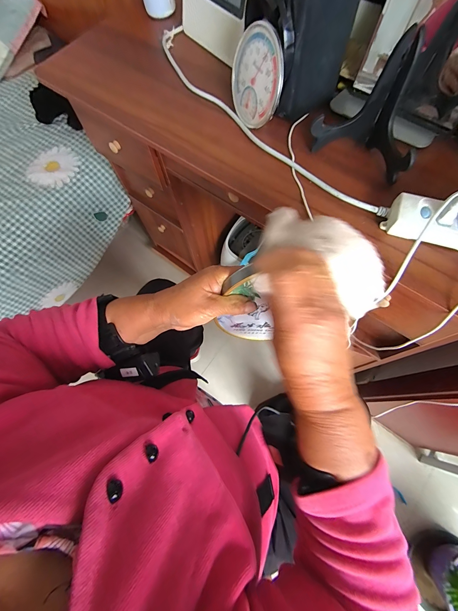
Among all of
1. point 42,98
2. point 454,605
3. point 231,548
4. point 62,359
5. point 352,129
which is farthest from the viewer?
point 42,98

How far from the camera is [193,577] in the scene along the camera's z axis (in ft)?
0.570

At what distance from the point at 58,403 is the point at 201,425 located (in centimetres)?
16.2

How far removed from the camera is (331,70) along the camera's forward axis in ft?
1.400

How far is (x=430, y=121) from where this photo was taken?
425 mm

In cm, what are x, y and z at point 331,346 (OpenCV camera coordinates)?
(8.5, 3.3, 22.3)

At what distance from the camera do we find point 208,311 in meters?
0.301

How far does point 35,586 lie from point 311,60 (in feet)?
2.003

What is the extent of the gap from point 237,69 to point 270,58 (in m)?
0.081

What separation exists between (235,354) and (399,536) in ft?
2.686

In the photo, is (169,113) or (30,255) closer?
(169,113)

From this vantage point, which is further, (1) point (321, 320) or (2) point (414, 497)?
(2) point (414, 497)

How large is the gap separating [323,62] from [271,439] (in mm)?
528

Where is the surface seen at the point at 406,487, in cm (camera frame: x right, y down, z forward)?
(57.8, 59.5, 88.4)

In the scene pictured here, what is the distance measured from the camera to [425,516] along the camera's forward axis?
33.78 inches

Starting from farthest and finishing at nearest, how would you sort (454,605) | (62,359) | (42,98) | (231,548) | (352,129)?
1. (42,98)
2. (454,605)
3. (352,129)
4. (62,359)
5. (231,548)

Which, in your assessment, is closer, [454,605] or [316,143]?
[316,143]

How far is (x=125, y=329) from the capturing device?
0.319 m

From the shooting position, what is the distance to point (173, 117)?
48.6cm

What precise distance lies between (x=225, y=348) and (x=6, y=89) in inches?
47.13

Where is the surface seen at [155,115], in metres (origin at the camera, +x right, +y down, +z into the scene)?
(-0.133, -0.345, 0.492)

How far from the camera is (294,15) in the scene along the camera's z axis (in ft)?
1.114

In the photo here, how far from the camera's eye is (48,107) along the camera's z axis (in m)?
0.837
